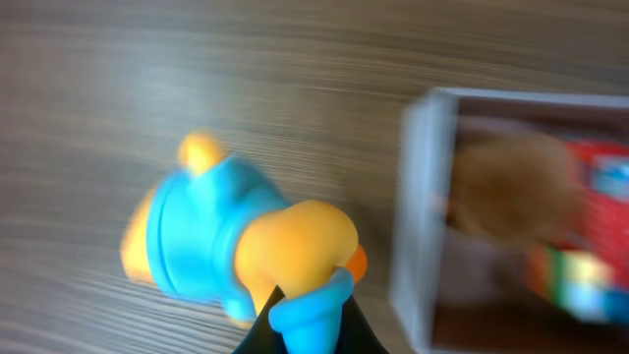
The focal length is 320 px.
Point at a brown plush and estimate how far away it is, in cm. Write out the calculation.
Location: (514, 191)
Edges: (451, 189), (577, 189)
Span in pixels = 577 - 451 = 126 px
Real span ≈ 9.6 cm
Depth = focal length * real span / span in pixels = 320 * 9.6 / 126 = 24.4 cm
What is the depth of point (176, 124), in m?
0.320
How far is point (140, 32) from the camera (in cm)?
31.8
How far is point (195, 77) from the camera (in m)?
0.318
